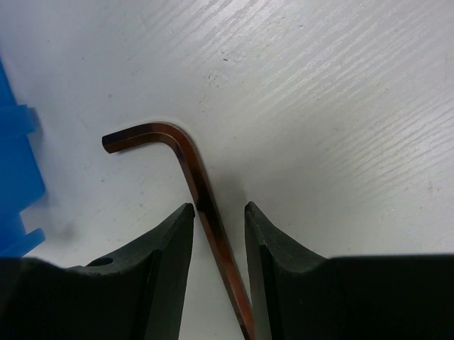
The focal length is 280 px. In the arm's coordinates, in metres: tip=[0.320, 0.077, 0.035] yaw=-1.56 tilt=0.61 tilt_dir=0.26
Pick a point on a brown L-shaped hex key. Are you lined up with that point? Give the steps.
Brown L-shaped hex key: at (188, 159)
Going straight down, the gripper lands at: (222, 201)
Error right in the image ≈ -0.017 m
Error up in the image ≈ 0.025 m
Image right, in the arm's axes = (cos(yaw), sin(yaw)) = (cos(-1.56), sin(-1.56)) = (0.011, -1.000)
Image up, in the arm's axes = (-sin(yaw), cos(yaw)) = (1.000, 0.011)
Move = error right * image right + error up * image up = -0.017 * (0.011, -1.000) + 0.025 * (1.000, 0.011) = (0.025, 0.017) m
New position = tip + move = (0.320, 0.077) + (0.025, 0.017) = (0.345, 0.094) m
Length of the move = sqrt(0.025^2 + 0.017^2) = 0.030 m
Lined up (within 0.02 m)? 0.030 >= 0.02, so no
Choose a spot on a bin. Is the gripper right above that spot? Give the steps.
Bin: at (18, 171)
Going straight down, the gripper lands at: (222, 201)
Error right in the image ≈ -0.112 m
Error up in the image ≈ 0.019 m
Image right, in the arm's axes = (cos(yaw), sin(yaw)) = (cos(-1.56), sin(-1.56)) = (0.011, -1.000)
Image up, in the arm's axes = (-sin(yaw), cos(yaw)) = (1.000, 0.011)
Move = error right * image right + error up * image up = -0.112 * (0.011, -1.000) + 0.019 * (1.000, 0.011) = (0.018, 0.112) m
New position = tip + move = (0.320, 0.077) + (0.018, 0.112) = (0.338, 0.189) m
Length of the move = sqrt(0.018^2 + 0.112^2) = 0.113 m
Lined up (within 0.02 m)? 0.113 >= 0.02, so no
